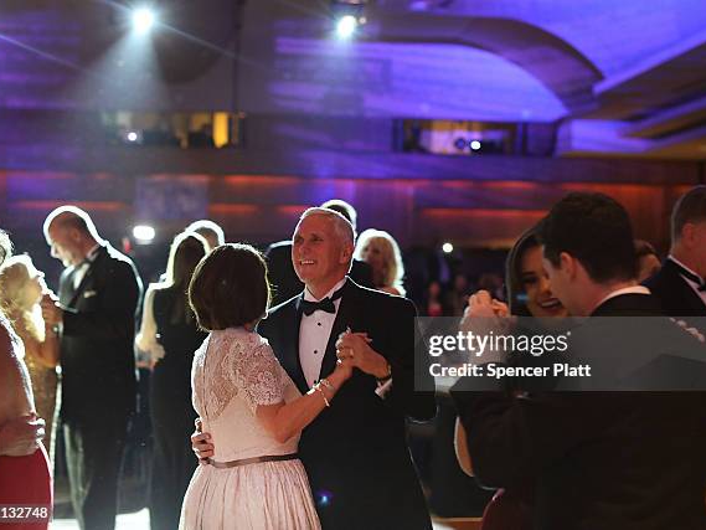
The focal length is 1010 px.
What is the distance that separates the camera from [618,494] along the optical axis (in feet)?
5.72

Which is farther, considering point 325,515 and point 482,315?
point 325,515

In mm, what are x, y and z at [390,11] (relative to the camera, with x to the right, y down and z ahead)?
(337, -2293, 9174)

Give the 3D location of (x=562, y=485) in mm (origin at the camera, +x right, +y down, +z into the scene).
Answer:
(372, 391, 1796)

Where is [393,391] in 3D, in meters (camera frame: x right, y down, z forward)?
(0.11, 0.34, 2.69)

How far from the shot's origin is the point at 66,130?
1114 cm

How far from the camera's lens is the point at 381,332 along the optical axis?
2831mm

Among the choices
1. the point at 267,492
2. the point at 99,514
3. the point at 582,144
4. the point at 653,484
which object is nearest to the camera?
the point at 653,484

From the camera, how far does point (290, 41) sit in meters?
11.3

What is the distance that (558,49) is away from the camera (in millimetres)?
9161

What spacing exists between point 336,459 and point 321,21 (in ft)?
28.3

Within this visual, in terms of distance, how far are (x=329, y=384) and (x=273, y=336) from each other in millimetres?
509

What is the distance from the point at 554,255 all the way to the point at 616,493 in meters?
0.43

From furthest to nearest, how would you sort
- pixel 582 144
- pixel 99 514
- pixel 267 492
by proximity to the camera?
pixel 582 144 → pixel 99 514 → pixel 267 492

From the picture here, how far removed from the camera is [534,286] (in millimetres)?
2597

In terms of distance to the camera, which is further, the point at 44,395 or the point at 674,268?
the point at 44,395

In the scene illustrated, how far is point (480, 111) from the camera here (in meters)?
11.7

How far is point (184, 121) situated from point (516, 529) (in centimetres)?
932

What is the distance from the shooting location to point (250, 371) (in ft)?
7.96

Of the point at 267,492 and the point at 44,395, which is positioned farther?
the point at 44,395

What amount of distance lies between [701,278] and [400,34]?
7.64m

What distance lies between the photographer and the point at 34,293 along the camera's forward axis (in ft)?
14.6

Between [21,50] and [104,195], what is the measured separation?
6.05 ft
